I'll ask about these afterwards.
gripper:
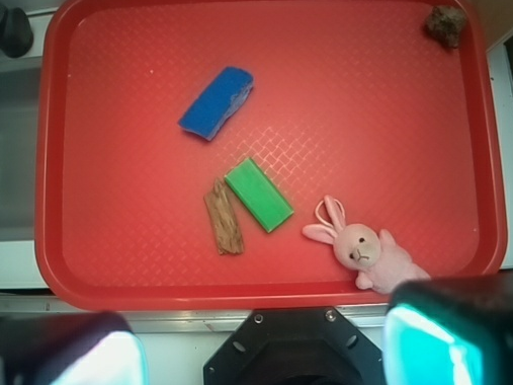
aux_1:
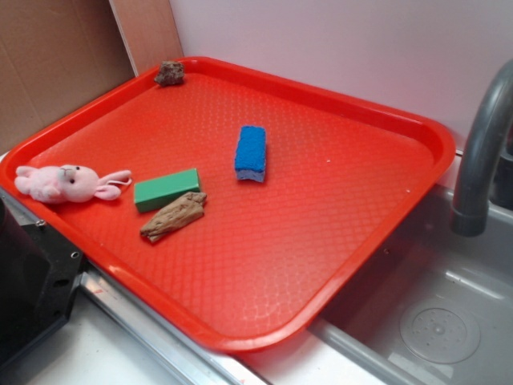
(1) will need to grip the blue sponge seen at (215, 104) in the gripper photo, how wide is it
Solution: 3.1 centimetres
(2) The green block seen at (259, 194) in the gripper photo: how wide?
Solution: 3.0 centimetres
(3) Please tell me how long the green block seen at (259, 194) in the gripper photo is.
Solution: 6.2 centimetres
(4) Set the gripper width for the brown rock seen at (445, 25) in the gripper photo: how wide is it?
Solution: 3.5 centimetres
